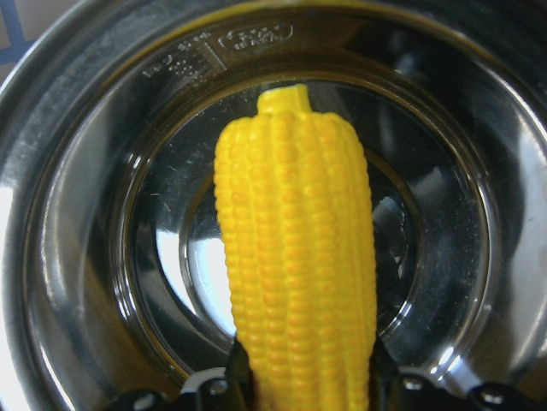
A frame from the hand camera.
The arm's lateral step to align the jaws with the corn is 0.5 cm left.
For the arm to point straight at the corn, its up/down shift in the gripper's own frame is 4.5 cm up.
